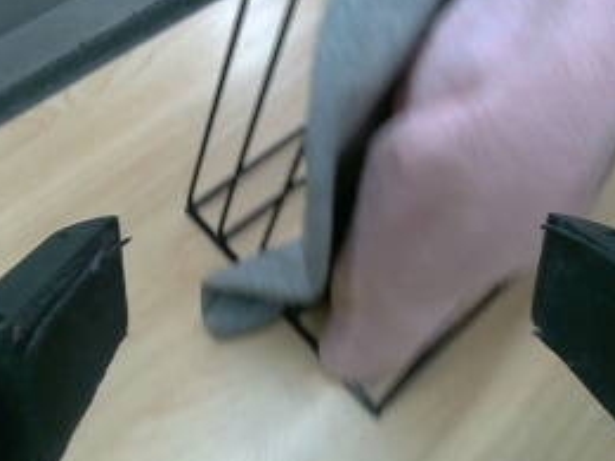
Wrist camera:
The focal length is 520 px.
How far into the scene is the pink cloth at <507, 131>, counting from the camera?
approximately 5.0 in
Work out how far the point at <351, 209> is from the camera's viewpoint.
approximately 7.3 in
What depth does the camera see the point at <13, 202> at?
approximately 12.3 in
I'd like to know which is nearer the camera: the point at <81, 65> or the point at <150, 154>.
the point at <150, 154>
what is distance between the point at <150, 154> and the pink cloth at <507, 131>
approximately 10.1 in
